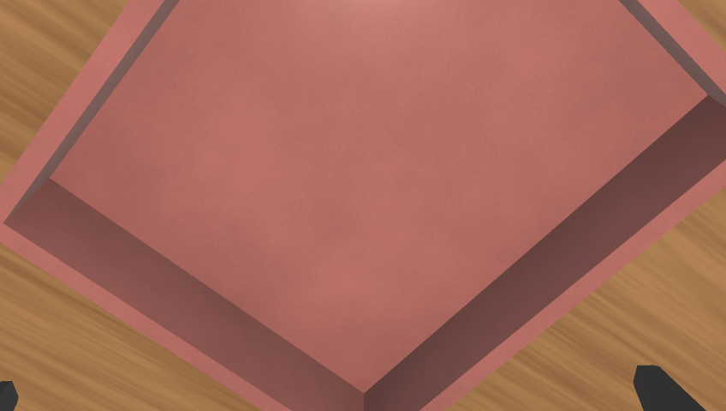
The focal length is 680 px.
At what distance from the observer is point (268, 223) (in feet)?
0.807

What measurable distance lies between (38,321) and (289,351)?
0.101 metres

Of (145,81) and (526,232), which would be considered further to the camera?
(526,232)

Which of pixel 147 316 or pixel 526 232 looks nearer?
pixel 147 316

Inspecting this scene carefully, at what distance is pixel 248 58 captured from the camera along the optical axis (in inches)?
8.63

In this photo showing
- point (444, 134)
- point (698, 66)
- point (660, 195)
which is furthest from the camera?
point (444, 134)

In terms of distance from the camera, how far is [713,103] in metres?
0.217

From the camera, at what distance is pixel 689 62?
19.5 cm

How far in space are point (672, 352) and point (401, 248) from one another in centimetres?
12.0

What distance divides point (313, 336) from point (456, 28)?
0.129 meters

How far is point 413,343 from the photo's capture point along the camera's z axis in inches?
10.61

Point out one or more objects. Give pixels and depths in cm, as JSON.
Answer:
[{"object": "tray", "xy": [366, 181], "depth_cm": 23.8}]

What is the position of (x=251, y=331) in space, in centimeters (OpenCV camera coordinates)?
(-4.2, 4.8, 25.8)

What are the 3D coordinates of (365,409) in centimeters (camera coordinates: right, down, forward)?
(0.1, 8.1, 27.2)

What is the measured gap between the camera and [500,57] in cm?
21.8

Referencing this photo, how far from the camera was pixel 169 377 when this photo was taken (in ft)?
0.928

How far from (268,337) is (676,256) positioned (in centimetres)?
15.6

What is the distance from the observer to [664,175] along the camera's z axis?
21.4cm
